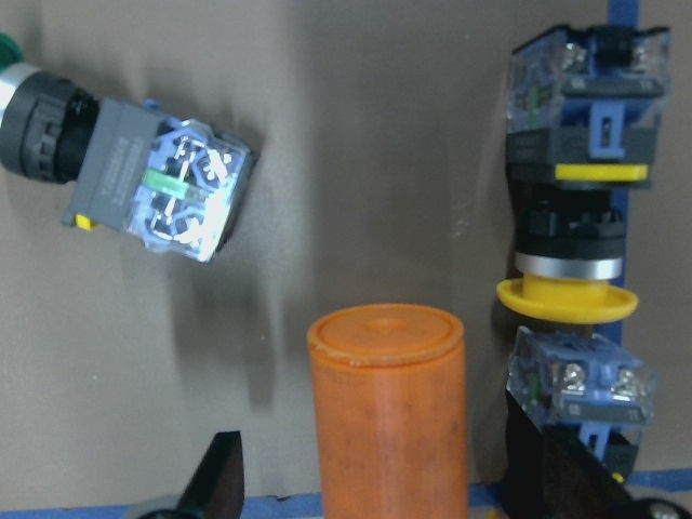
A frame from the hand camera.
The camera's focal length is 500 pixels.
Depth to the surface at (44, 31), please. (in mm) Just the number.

150

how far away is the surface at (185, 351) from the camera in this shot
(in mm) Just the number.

171

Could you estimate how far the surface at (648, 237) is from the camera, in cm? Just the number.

17.0

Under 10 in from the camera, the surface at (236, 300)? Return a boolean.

True

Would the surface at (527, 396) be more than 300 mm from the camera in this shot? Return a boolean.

False

